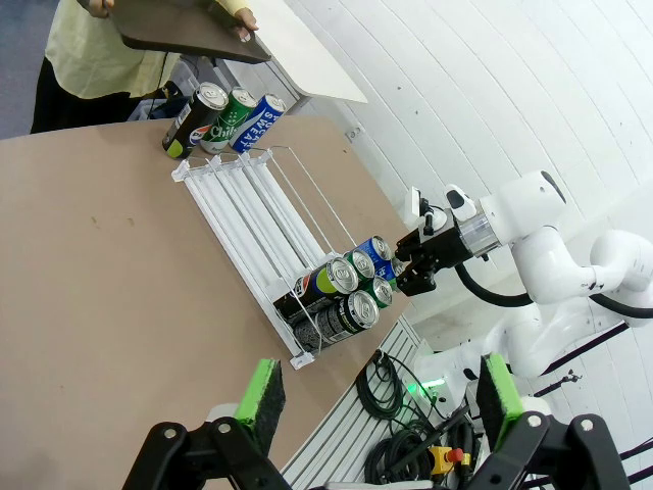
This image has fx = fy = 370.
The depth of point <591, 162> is 1.55 m.
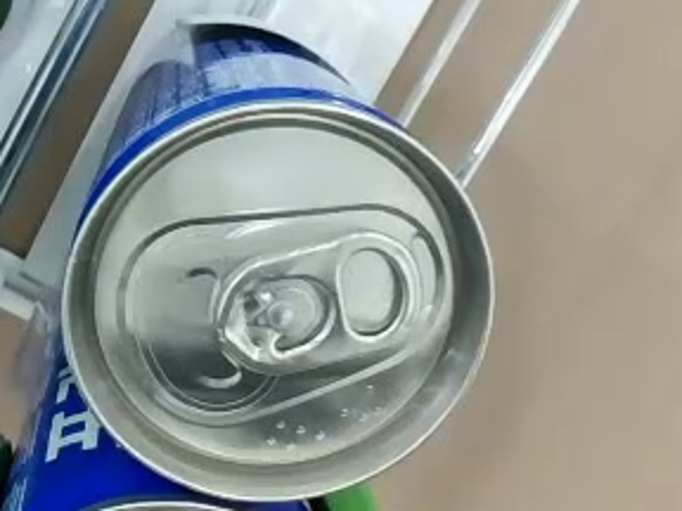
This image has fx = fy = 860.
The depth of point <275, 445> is 0.10 m.
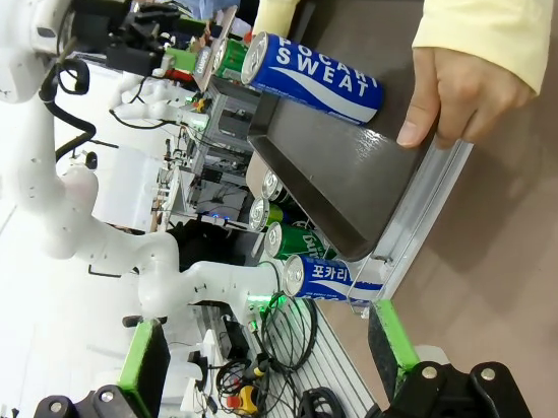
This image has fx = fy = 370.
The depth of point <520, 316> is 0.31 m.
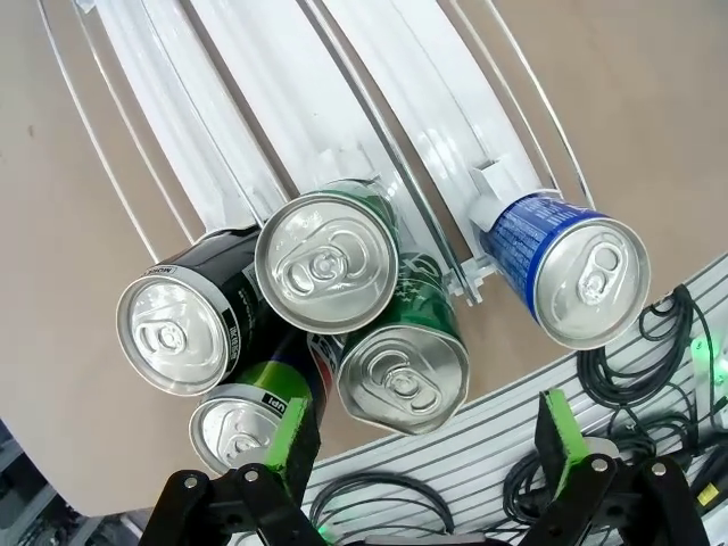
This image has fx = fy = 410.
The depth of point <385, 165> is 0.26 m.
